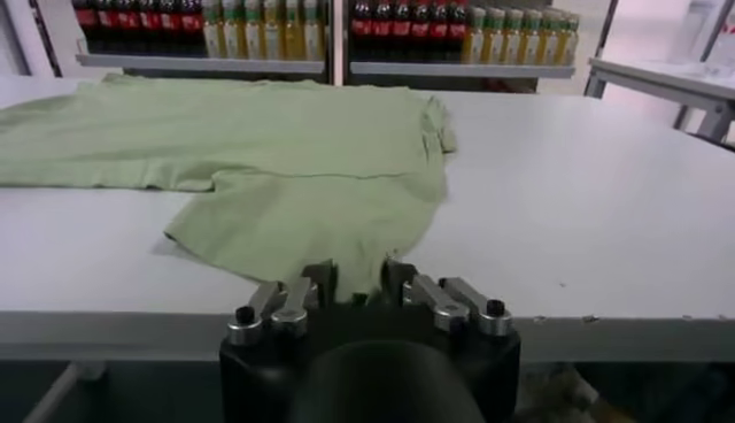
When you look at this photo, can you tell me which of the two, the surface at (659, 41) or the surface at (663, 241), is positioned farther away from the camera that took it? surface at (659, 41)
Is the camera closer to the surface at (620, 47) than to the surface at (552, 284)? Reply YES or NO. NO
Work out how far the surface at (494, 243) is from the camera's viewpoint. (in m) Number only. 0.292
